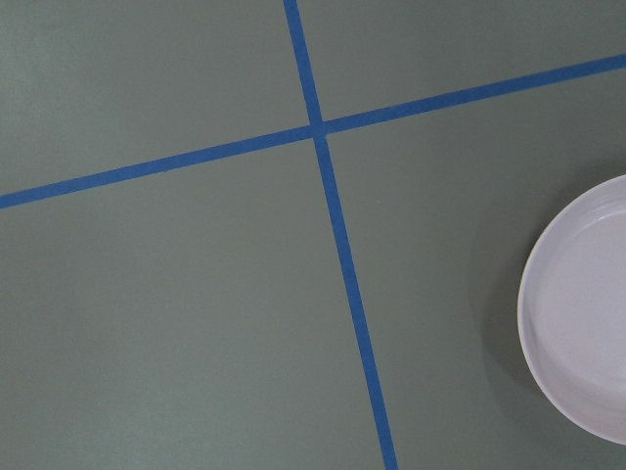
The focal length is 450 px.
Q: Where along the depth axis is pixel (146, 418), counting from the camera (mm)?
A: About 359 mm.
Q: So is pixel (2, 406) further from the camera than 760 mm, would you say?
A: No.
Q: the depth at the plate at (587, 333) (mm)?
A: About 342 mm.
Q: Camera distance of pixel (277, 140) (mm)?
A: About 348 mm.
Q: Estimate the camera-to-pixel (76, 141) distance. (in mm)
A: About 351 mm.
